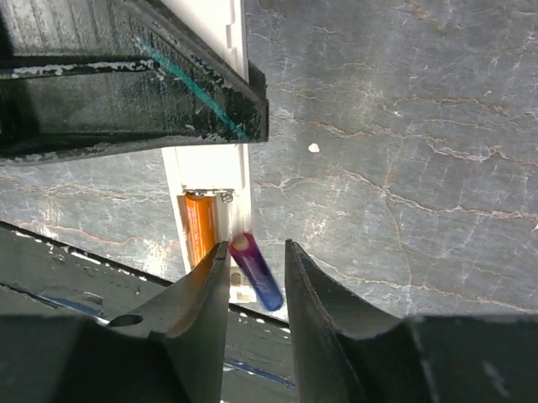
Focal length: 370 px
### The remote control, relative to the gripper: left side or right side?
For alignment with the remote control, the direction of travel is left.

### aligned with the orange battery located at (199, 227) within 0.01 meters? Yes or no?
No.

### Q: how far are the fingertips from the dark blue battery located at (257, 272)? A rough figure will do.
Straight-line range from the fingertips to the dark blue battery located at (257, 272): 0.01 meters.

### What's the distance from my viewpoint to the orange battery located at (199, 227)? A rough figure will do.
The distance between the lens and the orange battery located at (199, 227) is 0.14 meters.

